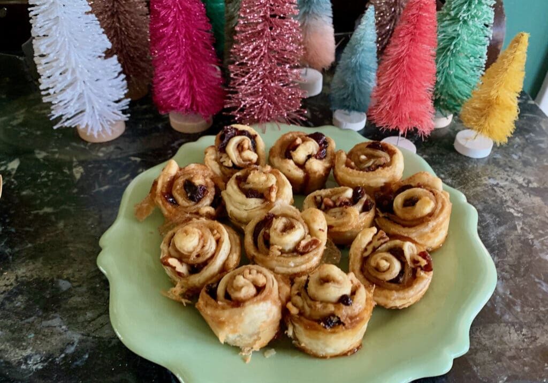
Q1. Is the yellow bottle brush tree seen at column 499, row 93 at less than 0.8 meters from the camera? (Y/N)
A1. Y

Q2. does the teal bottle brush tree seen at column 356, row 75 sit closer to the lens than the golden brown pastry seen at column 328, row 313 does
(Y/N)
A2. N

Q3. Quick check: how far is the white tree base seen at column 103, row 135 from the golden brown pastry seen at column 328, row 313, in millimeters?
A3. They're about 274 millimeters apart.

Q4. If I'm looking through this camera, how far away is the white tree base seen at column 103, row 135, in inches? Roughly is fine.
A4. Estimated at 25 inches.

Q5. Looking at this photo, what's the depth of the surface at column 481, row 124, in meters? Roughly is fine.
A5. It's about 0.59 meters away.

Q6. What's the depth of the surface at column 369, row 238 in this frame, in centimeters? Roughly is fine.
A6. Close to 49 centimeters.

